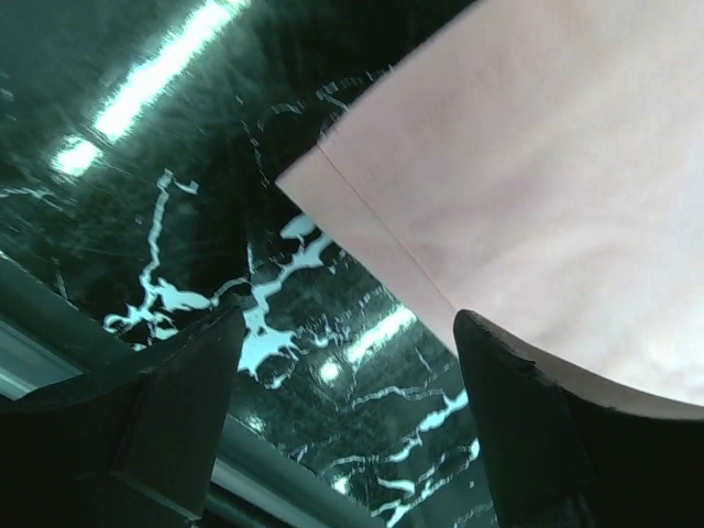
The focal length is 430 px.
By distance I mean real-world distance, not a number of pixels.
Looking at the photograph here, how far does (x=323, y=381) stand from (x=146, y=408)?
108mm

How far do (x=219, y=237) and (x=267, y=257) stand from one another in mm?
18

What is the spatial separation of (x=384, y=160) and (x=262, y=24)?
5.5 cm

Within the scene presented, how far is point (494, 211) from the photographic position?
0.158 metres

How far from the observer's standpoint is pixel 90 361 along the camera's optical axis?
6.57 inches

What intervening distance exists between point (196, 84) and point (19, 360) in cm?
12.8

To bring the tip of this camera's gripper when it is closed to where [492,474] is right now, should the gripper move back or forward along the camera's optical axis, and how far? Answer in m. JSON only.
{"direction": "back", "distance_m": 0.038}

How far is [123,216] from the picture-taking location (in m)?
0.142

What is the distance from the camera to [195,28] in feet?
0.396

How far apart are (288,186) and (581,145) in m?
0.104

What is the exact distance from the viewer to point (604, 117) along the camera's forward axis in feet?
0.483

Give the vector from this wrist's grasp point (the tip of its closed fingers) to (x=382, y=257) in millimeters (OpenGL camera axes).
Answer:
(13, 23, -12)

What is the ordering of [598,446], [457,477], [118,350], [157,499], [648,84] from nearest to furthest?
[598,446]
[157,499]
[648,84]
[118,350]
[457,477]

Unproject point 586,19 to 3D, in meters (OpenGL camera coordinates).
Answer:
(0.073, 0.078, -0.132)

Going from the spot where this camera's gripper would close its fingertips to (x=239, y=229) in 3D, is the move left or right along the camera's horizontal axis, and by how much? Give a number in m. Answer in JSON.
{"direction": "left", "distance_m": 0.038}

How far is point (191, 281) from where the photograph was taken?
155 mm

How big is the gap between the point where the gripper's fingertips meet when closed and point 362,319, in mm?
24

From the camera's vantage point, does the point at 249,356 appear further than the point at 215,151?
Yes

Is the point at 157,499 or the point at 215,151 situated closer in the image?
the point at 157,499

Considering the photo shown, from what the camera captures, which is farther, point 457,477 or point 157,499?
point 457,477

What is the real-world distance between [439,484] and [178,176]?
0.643 ft

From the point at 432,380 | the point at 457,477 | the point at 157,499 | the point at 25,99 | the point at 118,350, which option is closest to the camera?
the point at 157,499

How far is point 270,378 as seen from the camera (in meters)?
0.180

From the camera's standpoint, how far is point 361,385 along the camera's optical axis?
188 mm

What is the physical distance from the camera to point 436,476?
8.72 inches

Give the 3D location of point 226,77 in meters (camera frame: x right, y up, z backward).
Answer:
(-0.038, 0.057, -0.127)

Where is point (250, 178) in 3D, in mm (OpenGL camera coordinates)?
(-34, 30, -142)
